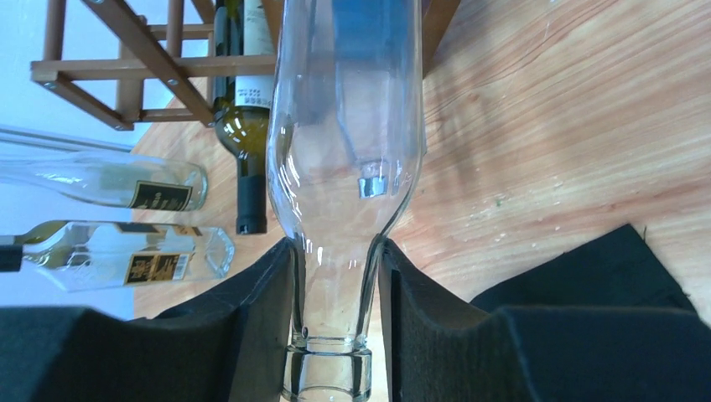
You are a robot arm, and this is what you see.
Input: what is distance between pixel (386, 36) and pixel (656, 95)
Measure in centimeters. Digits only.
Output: 19.0
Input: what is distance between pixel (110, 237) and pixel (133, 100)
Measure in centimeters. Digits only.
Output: 16.2
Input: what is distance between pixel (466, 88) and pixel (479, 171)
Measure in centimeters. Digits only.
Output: 7.1
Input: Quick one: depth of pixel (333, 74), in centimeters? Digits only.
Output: 12.0
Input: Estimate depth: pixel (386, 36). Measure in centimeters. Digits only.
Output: 12.3
